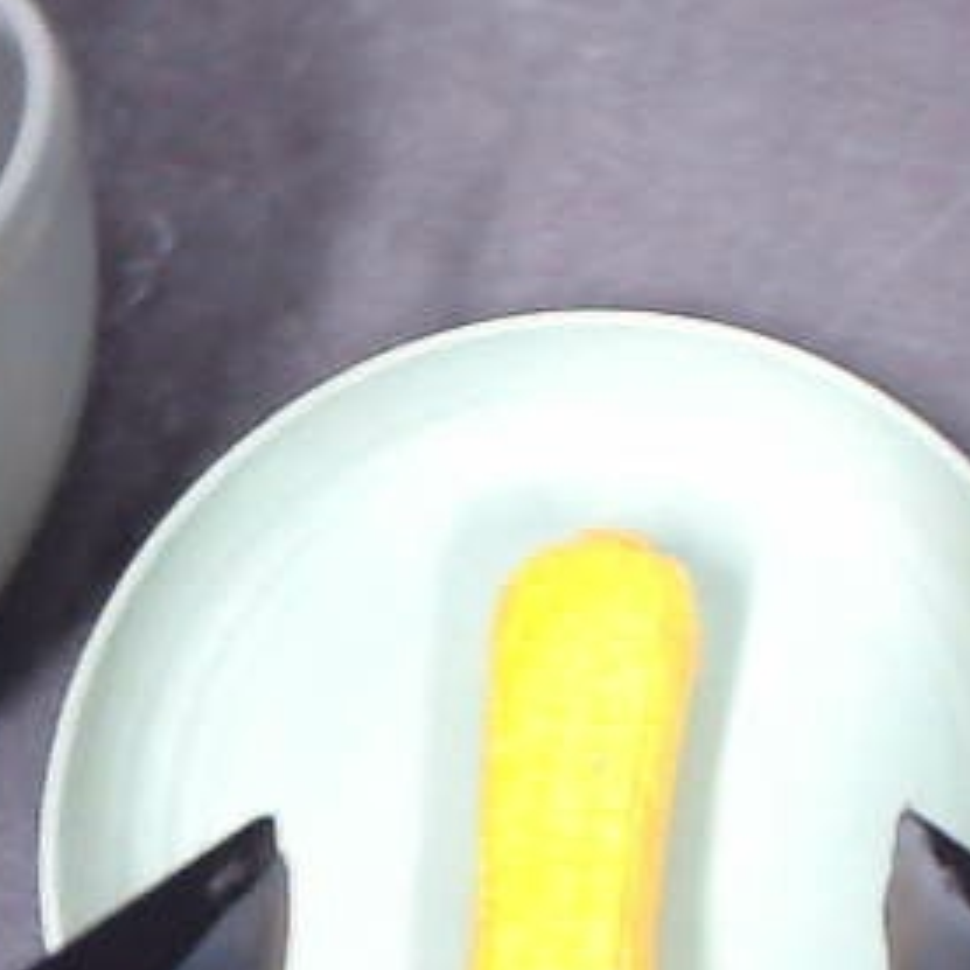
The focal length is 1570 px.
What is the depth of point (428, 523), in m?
0.330
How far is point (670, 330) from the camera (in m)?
0.321
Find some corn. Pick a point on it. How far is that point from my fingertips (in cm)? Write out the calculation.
Where the fingertips would meet: pixel (590, 857), depth ≈ 13.4 cm
Corn: pixel (600, 611), depth ≈ 28.8 cm
Ahead = object depth - fingertip depth = 28.8 - 13.4 = 15.4 cm
Right of the fingertips ≈ 0.2 cm
Down from the fingertips ≈ -1.5 cm
Distance = √(ahead² + right² + down²) = √(15.4² + 0.2² + (-1.5)²) = 15.5 cm
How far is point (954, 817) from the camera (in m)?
0.304
